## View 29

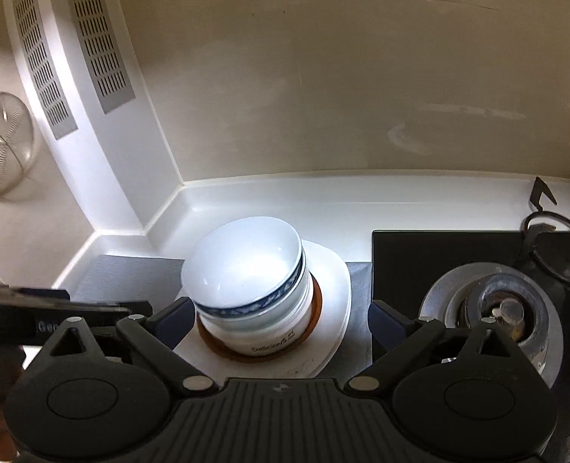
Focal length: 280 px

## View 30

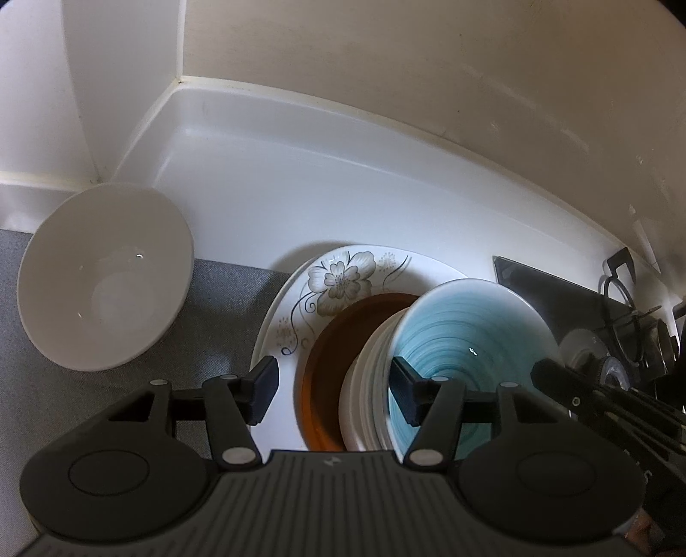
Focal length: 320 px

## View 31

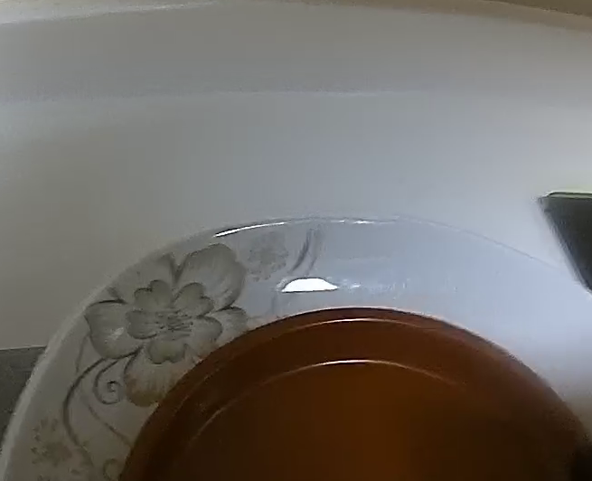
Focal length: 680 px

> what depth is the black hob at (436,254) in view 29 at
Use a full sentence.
Along the camera's viewing axis, the black hob at (436,254) in view 29 is 34cm out.
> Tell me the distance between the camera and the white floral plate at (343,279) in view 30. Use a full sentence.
Along the camera's viewing axis, the white floral plate at (343,279) in view 30 is 21cm out.
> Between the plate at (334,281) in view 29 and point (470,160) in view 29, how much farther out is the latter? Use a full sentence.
With the plate at (334,281) in view 29 set to zero depth, point (470,160) in view 29 sits at 7cm.
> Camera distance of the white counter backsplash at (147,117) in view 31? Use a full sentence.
Along the camera's viewing axis, the white counter backsplash at (147,117) in view 31 is 31cm out.
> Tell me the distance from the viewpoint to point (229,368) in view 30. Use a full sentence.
The camera sees point (229,368) in view 30 at a depth of 19cm.
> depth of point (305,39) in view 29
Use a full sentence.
The camera is separated from point (305,39) in view 29 by 32cm.
